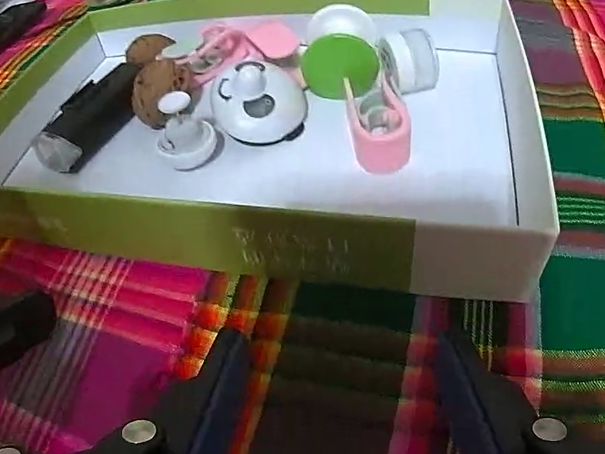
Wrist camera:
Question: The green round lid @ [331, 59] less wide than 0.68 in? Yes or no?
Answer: No.

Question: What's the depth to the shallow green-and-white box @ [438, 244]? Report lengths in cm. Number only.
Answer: 12.0

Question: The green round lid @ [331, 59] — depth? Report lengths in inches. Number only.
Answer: 7.5

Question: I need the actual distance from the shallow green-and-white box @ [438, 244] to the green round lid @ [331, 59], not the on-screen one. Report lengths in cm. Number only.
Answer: 10.6

